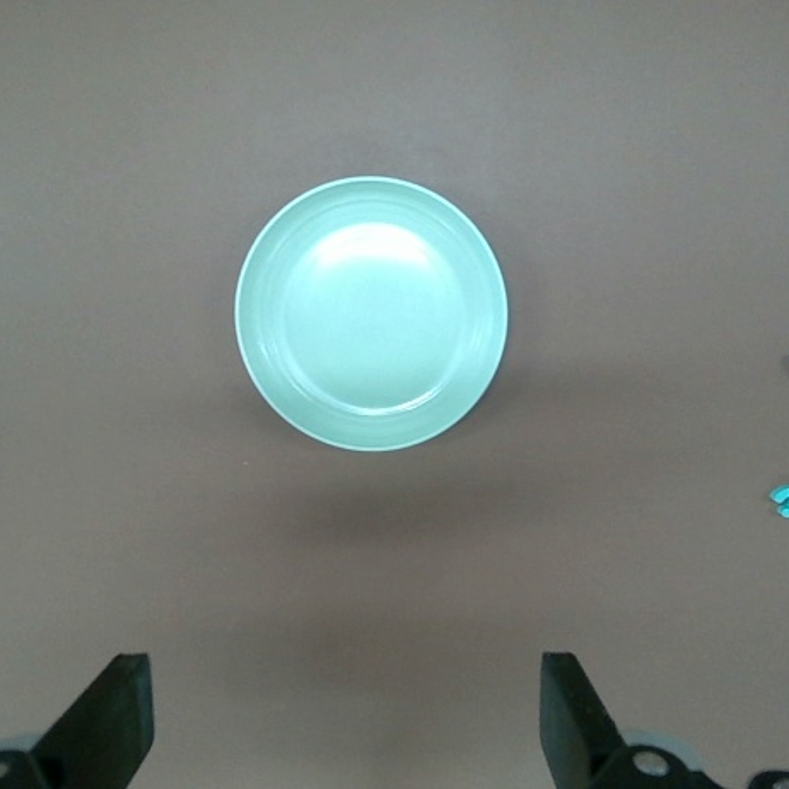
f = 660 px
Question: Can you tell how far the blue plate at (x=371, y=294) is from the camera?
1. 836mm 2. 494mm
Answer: 2.

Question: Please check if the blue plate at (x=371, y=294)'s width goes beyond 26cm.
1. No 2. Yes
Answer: 1.

